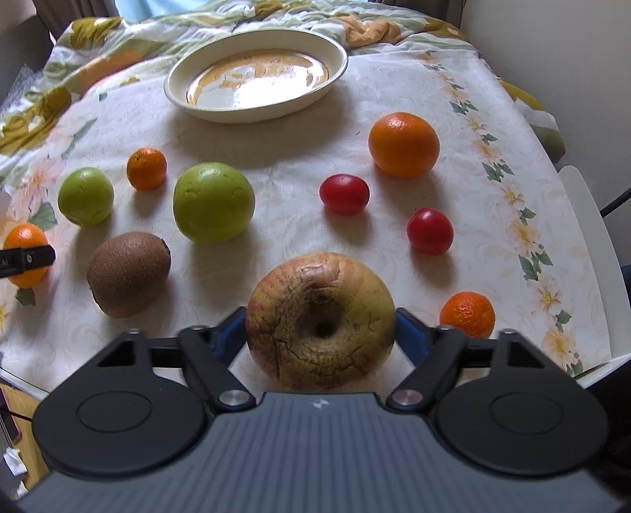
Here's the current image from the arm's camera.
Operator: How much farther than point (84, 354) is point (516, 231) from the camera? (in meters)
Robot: about 0.054 meters
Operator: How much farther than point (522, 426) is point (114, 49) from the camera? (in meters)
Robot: about 0.557 meters
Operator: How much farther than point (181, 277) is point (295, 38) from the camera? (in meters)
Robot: about 0.122 meters
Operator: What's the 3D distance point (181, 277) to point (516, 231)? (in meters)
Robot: about 0.260 meters
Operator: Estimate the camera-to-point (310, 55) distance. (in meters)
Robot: about 0.306 meters
